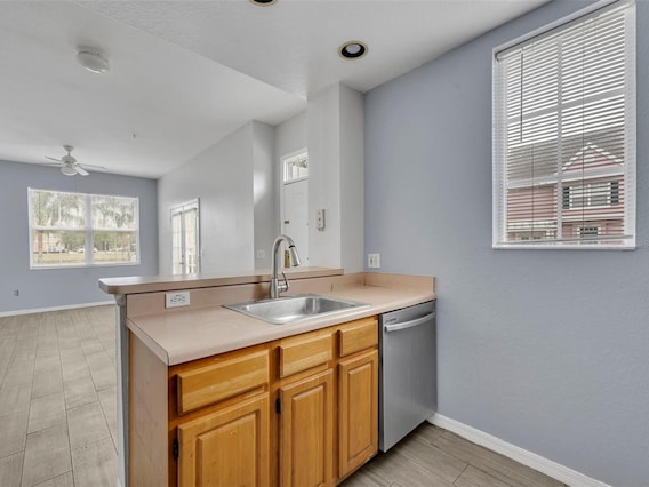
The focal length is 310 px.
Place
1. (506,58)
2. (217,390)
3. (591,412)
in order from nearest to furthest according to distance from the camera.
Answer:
(217,390)
(591,412)
(506,58)

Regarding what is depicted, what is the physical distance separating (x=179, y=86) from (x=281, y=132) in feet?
4.54

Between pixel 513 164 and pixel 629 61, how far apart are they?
24.1 inches

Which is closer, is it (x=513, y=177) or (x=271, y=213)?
(x=513, y=177)

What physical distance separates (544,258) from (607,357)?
52cm

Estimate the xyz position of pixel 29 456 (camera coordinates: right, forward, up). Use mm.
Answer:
(-1769, 1830, -1275)

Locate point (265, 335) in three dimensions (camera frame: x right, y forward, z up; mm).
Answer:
(-236, 1236, -366)

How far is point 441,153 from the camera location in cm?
213

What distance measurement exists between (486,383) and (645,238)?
43.8 inches

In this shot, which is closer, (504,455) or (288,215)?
(504,455)

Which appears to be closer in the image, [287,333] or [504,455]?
[287,333]

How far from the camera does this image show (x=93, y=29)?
221 centimetres

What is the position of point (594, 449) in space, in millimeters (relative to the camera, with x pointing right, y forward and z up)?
(1325, 1554, -1012)

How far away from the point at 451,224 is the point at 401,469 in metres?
1.48

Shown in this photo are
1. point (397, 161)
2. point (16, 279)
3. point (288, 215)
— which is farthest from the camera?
point (16, 279)

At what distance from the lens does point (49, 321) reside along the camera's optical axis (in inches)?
198

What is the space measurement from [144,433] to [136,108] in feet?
11.6

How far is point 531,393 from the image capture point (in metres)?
1.75

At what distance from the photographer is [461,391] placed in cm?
205

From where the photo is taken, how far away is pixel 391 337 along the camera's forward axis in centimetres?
179

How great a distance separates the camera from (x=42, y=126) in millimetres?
3965

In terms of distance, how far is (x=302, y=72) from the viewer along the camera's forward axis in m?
2.29

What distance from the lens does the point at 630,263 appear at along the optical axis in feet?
4.73
